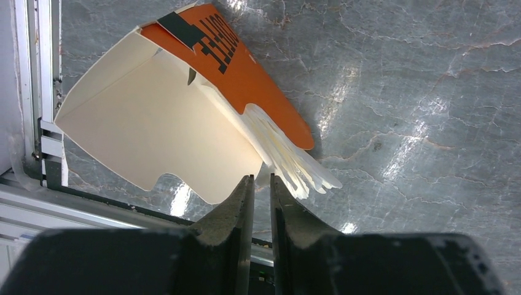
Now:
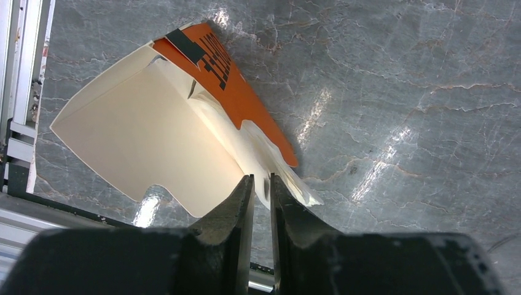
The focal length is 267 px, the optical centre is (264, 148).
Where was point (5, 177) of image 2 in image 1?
[43, 173]
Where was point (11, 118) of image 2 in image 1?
[40, 117]
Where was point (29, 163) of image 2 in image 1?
[60, 158]
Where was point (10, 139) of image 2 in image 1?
[42, 137]
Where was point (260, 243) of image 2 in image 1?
hidden
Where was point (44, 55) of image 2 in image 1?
[60, 53]
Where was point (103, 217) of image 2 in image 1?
[133, 206]
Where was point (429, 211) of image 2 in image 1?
[465, 186]
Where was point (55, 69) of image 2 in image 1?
[70, 66]
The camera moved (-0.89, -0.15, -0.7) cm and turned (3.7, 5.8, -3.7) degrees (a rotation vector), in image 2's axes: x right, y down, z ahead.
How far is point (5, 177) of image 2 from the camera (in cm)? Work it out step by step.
In image 1: (43, 173)
Lens distortion: small
Corrected for the turn = (43, 173) rotated by (-3.7, -5.8, 3.7) degrees = (-11, 177)
Disparity in x = -11 - 5 = -16 px
Pixels from centre = -11 - 264 = -275 px
Depth = (focal length * move right - pixels from centre * move ahead) / disparity = (267 * (-0.89) - (-275) * (-0.7)) / (-16) = (-237.63 - 192.5) / (-16) = -430.13 / (-16) = 26.9 cm
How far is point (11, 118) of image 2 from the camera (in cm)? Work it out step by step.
In image 1: (40, 117)
Lens distortion: small
Corrected for the turn = (40, 117) rotated by (-3.7, -5.8, 3.7) degrees = (-6, 116)
Disparity in x = -6 - 11 = -17 px
Pixels from centre = -6 - 264 = -270 px
Depth = (focal length * move right - pixels from centre * move ahead) / disparity = (267 * (-0.89) - (-270) * (-0.7)) / (-17) = (-237.63 - 189) / (-17) = -426.63 / (-17) = 25.1 cm
